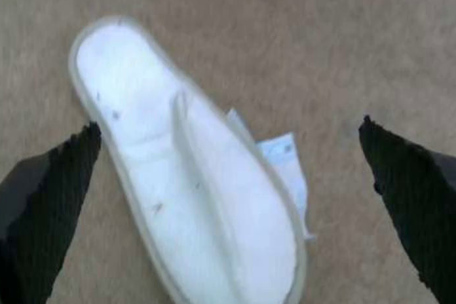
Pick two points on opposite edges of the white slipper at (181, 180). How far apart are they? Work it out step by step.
Real span ≈ 11.6 cm
Endpoints: (130, 204), (255, 148)
Span in pixels = √((255 - 130)² + (204 - 148)²) = 137 px
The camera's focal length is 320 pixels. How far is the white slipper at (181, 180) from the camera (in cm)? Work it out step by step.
Distance = focal length × real span / span in pixels = 320 × 11.6 / 137 = 27.1 cm
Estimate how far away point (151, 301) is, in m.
0.256
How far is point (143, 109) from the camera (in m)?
0.294
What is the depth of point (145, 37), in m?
0.337
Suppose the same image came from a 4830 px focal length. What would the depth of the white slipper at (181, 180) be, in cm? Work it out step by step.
Distance = focal length × real span / span in pixels = 4830 × 11.6 / 137 = 409.0 cm
